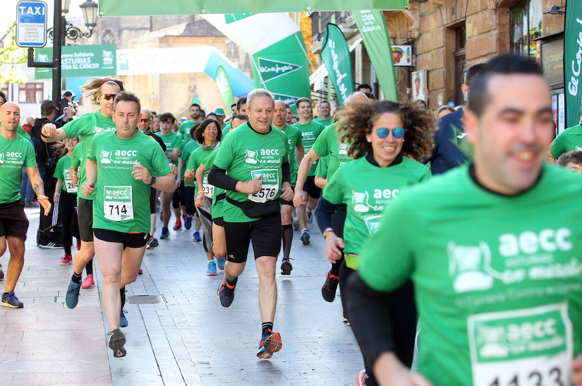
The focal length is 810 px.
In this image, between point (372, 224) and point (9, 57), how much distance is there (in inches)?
1302

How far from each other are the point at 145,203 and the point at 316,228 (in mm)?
8645

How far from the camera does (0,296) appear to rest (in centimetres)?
842

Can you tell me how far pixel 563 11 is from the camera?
42.4ft

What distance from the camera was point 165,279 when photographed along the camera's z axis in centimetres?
955

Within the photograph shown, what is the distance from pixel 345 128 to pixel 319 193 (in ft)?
26.3

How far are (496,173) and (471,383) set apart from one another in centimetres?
54

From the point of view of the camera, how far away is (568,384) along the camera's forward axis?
2.03 metres

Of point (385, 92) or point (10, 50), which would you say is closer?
point (385, 92)

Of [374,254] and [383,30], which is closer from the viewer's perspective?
[374,254]

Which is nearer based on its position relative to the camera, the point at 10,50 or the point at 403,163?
the point at 403,163

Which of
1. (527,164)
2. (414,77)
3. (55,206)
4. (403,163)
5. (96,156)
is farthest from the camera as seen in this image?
(414,77)

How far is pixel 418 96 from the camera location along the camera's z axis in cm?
2059

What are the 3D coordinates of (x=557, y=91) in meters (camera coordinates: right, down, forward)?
(4.52, -1.73, 13.69)

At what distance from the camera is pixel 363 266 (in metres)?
2.28

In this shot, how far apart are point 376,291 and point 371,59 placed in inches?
488

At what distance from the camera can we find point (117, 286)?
599 centimetres

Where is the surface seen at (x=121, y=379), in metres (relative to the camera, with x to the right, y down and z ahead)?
(-1.15, 1.27, 5.47)

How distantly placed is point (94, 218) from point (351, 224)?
7.97ft

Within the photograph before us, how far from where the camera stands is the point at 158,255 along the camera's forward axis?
1170 cm

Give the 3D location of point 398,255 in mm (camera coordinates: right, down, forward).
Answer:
(288, 169, 2170)

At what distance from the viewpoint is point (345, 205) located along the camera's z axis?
21.1ft

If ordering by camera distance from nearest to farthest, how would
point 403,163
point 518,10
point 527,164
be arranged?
point 527,164, point 403,163, point 518,10
